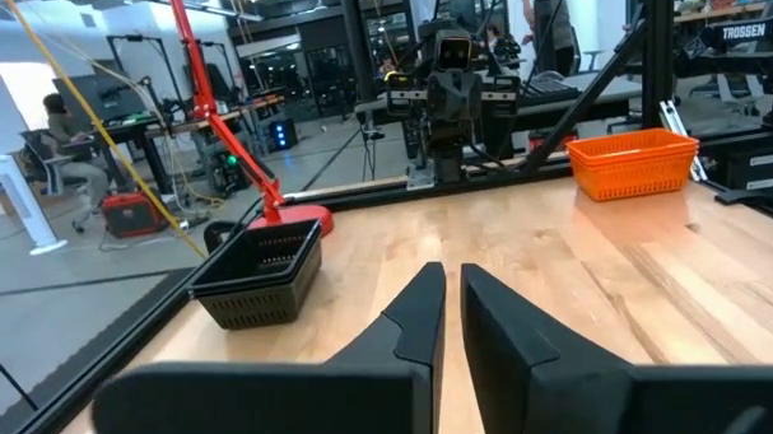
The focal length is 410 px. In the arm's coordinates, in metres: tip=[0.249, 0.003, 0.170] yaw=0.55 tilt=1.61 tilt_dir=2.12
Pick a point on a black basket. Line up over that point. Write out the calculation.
Black basket: pixel (250, 287)
Where the gripper would land: below the picture
Error right in the picture ≈ -0.202 m
Error up in the picture ≈ 0.280 m
Picture right, in the arm's axes = (cos(yaw), sin(yaw)) = (cos(0.55), sin(0.55)) = (0.853, 0.523)
Picture up, in the arm's axes = (-sin(yaw), cos(yaw)) = (-0.523, 0.853)
Move = error right · picture right + error up · picture up = -0.202 · (0.853, 0.523) + 0.280 · (-0.523, 0.853) = (-0.319, 0.133) m
Target = tip + move = (0.249, 0.003) + (-0.319, 0.133) = (-0.070, 0.136) m
Length of the move = √((-0.319)² + 0.133²) = 0.346 m
Lined up before moving (within 0.02 m)? 0.346 ≥ 0.02, so no
